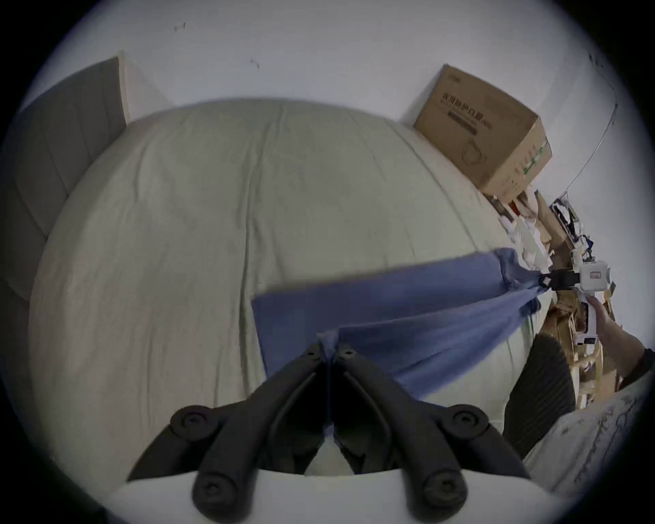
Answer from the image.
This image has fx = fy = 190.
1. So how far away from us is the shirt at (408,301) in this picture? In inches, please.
Estimated at 9 inches.
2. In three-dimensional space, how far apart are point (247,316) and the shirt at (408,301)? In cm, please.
Best guess: 20 centimetres.
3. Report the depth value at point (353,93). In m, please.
Somewhere near 0.71 metres.
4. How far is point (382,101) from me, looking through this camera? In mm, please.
The camera is 771 millimetres from point (382,101).
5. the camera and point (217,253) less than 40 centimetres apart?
yes
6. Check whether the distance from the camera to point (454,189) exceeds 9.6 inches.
yes
